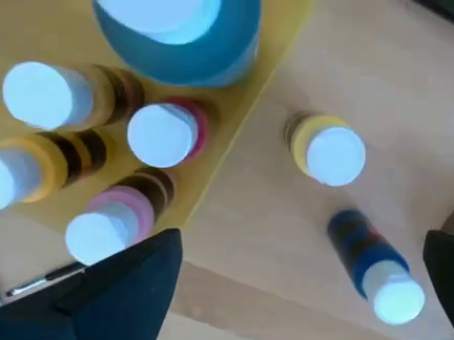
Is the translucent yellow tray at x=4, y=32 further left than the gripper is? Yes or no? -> yes
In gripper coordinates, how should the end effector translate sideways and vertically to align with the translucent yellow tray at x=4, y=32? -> 18.6 cm to the left / 7.2 cm up
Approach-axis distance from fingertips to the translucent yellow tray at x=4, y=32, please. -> 14.4 cm
